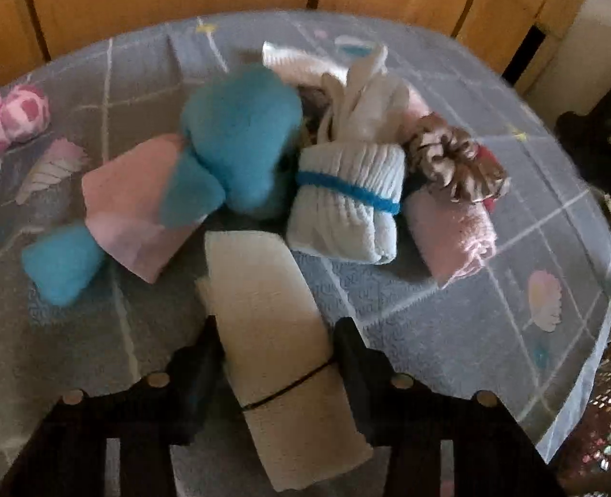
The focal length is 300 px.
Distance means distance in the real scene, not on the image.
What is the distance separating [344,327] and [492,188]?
0.321 feet

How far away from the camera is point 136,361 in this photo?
0.108 metres

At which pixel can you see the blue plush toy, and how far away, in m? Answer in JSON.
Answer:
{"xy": [234, 152], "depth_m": 0.107}

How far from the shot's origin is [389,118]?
126 mm

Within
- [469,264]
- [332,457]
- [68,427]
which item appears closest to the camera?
[68,427]

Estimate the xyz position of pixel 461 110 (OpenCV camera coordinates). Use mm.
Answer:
(172, -147, 262)

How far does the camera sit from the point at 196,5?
0.263 m

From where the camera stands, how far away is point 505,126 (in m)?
0.278

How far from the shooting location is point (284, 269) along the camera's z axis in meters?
0.118

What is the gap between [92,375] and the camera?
9.8 cm

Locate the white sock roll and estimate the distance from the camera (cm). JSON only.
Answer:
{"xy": [349, 200], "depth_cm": 11.8}

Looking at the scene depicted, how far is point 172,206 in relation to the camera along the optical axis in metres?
0.106

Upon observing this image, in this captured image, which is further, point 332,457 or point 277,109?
point 277,109

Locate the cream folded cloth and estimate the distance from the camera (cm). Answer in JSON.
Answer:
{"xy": [277, 344], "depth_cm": 10.5}

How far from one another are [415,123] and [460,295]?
10.1 cm

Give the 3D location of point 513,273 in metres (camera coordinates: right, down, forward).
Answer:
(0.152, 0.018, 0.176)

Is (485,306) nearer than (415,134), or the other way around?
(415,134)

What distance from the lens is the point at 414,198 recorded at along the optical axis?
142 mm

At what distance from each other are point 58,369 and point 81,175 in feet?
0.383

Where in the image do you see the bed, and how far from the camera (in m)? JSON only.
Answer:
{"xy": [450, 305], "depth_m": 0.154}

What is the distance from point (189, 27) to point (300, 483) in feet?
1.255
